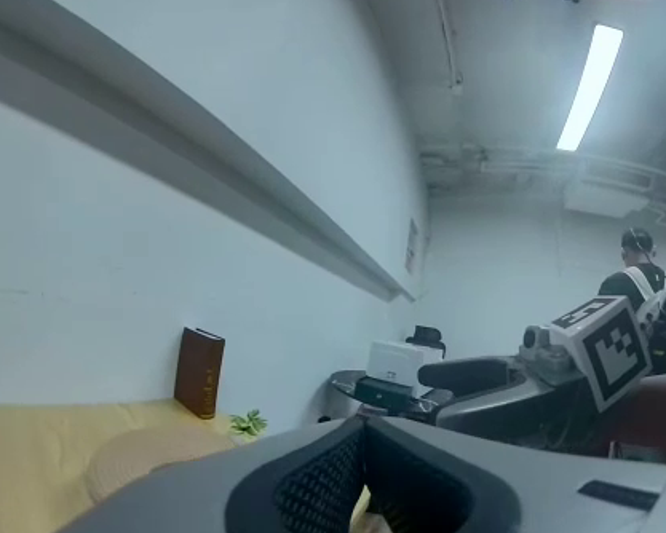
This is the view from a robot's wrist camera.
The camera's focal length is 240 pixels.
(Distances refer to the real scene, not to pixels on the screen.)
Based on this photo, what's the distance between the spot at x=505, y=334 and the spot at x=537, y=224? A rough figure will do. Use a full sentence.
The distance separating the spot at x=505, y=334 and the spot at x=537, y=224 is roughly 1.5 m.
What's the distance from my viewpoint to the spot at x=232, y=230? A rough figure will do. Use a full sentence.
Relative to the camera, the spot at x=232, y=230 sits at a depth of 0.8 m.
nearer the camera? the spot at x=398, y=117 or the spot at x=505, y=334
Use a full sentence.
Looking at the spot at x=398, y=117 and the spot at x=505, y=334, what sits nearer the lens is the spot at x=398, y=117.
